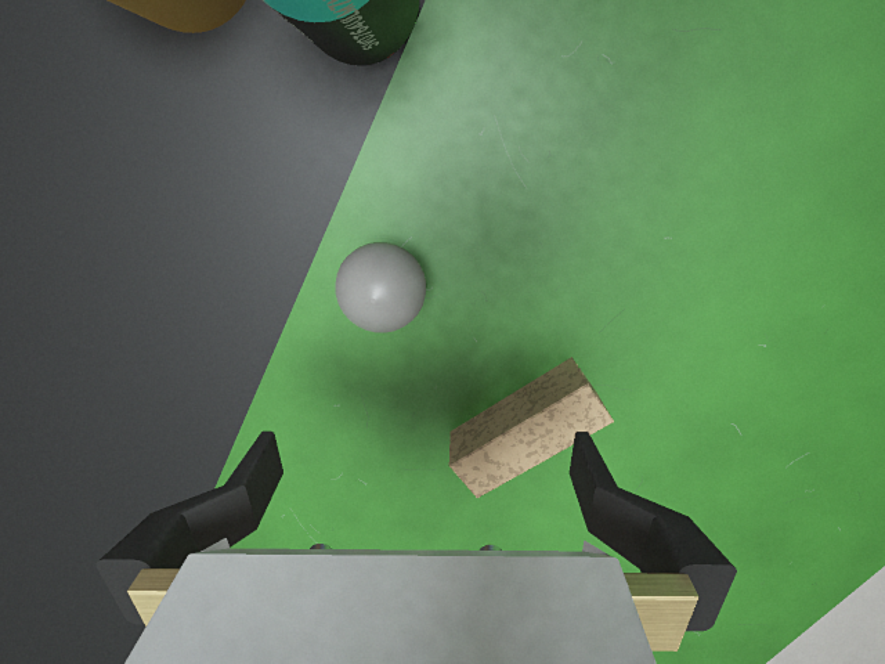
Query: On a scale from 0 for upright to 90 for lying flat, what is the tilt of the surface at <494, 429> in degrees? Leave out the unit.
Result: 1
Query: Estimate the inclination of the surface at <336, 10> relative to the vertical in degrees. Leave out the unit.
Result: 0
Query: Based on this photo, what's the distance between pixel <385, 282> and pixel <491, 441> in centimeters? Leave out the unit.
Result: 10
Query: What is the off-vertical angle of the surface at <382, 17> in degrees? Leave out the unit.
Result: 0
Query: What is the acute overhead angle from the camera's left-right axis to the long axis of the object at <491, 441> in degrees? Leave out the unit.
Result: 37
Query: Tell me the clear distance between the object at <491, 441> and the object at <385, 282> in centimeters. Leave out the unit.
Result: 7
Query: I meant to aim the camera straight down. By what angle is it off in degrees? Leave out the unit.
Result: 20
